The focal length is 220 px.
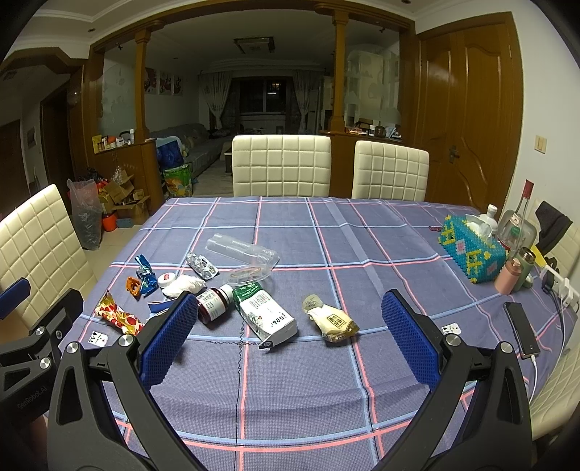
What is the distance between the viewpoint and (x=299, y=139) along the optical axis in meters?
0.829

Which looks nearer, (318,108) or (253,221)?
(253,221)

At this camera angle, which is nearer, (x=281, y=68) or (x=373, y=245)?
(x=373, y=245)

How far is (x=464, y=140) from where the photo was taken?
3.867 ft

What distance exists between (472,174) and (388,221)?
3.883 ft

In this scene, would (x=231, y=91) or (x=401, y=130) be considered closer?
(x=401, y=130)

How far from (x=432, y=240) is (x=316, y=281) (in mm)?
394

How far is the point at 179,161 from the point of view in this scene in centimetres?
259.9

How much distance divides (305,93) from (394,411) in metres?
6.103

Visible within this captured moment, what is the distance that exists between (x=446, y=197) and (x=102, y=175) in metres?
3.544

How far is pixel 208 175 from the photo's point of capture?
3.548 meters

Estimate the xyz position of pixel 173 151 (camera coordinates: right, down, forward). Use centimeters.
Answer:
(-151.6, -105.1, 249.4)

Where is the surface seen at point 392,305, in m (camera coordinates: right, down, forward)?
(0.052, 0.037, 0.101)

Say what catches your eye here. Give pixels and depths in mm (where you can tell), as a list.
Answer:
- phone [522,327]
- clear plastic cup sleeve [240,248]
- green-and-white carton [266,315]: 294 mm
- cream crumpled packet [332,319]: 302 mm

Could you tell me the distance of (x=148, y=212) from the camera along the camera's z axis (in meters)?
2.219

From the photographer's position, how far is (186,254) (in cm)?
46.6

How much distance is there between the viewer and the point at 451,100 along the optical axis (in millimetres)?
1209

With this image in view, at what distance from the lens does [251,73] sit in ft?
15.426
